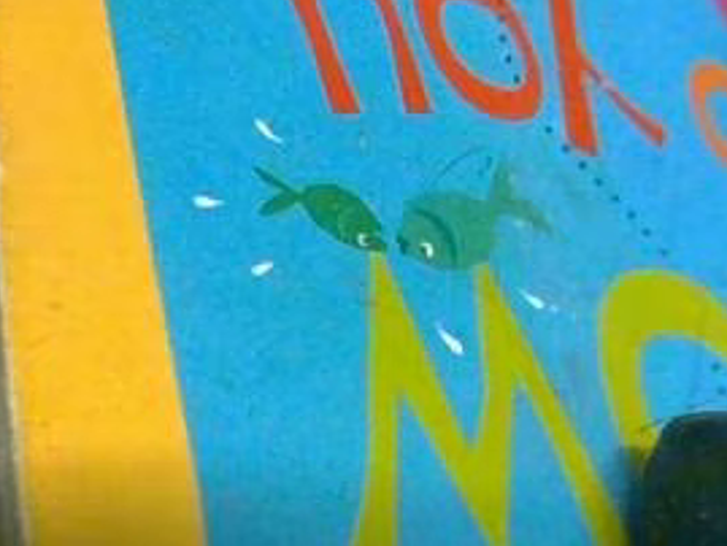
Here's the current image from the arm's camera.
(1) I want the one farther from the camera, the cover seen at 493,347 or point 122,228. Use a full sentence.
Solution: Between the cover seen at 493,347 and point 122,228, the object deeper in the scene is the cover seen at 493,347.
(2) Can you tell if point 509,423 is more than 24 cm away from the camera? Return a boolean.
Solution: False
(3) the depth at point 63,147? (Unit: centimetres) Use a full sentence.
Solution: Looking through the camera, point 63,147 is about 8.2 cm away.
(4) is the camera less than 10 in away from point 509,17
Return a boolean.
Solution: True
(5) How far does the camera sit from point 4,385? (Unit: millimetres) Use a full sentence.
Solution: Point 4,385 is at a depth of 72 mm.
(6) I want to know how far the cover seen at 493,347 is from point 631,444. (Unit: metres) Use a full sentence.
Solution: Point 631,444 lies at a distance from the cover seen at 493,347 of about 0.018 m.
